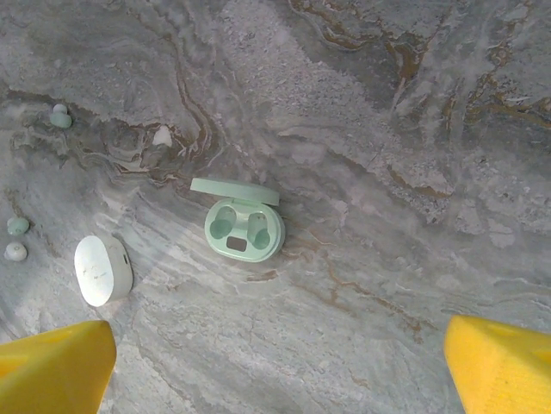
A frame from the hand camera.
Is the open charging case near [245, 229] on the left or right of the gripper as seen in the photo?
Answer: left
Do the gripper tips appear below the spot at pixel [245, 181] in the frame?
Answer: yes
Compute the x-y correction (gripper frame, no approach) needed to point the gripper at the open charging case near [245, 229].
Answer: left 2.1 cm / down 3.8 cm
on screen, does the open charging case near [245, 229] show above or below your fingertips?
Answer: above
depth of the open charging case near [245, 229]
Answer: 22.6 cm
